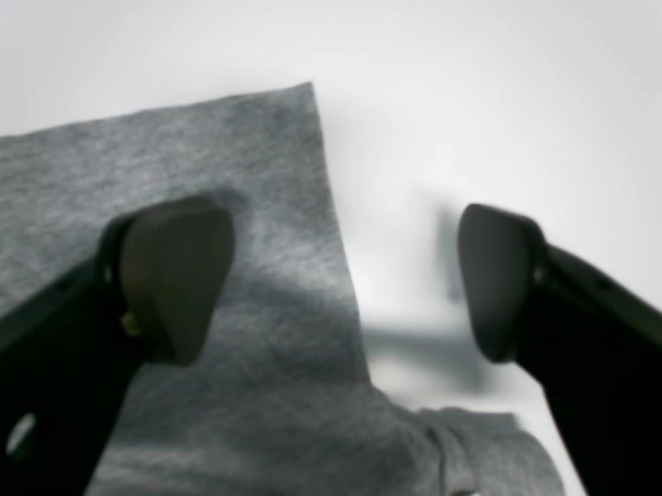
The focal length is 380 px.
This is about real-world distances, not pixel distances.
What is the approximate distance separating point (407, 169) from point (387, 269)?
0.041m

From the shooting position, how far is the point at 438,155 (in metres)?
0.154

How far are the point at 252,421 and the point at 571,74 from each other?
0.191 metres

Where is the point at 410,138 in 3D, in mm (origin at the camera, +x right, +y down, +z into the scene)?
(32, -45, 153)

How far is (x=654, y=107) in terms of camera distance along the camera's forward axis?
6.25 inches

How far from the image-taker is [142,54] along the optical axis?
148 mm

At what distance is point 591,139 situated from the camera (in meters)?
0.157

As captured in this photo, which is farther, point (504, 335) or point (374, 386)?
point (374, 386)

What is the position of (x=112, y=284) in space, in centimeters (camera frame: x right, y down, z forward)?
(-4.0, 0.7, 6.9)

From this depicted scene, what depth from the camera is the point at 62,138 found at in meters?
0.144

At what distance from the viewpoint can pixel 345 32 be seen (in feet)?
0.500

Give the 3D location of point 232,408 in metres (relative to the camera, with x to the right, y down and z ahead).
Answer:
(-0.037, 0.060, 0.141)

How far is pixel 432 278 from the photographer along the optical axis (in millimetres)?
153

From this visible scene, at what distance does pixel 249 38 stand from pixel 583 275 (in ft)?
0.472

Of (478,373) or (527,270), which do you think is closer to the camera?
(527,270)

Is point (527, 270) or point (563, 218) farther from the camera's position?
point (563, 218)

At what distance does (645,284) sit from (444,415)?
10.3 centimetres

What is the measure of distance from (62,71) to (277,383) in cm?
14.6

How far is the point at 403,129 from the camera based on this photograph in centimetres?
15.3

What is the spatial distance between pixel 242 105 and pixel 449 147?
0.085 metres

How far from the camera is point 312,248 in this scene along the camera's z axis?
148 millimetres
